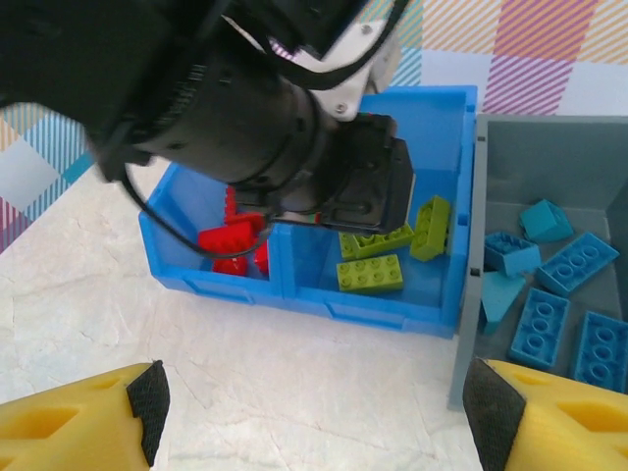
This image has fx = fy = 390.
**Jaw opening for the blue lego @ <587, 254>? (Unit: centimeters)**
I'd say 3.5 centimeters.

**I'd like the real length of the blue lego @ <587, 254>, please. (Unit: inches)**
Looks like 2.8 inches.

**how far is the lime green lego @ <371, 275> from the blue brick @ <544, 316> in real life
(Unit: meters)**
It's about 0.156 meters.

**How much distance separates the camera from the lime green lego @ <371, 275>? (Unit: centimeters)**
39.1 centimeters from the camera.

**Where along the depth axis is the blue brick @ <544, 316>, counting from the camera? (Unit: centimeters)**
Maybe 33.2 centimeters.

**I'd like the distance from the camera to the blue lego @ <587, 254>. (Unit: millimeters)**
362 millimeters from the camera.

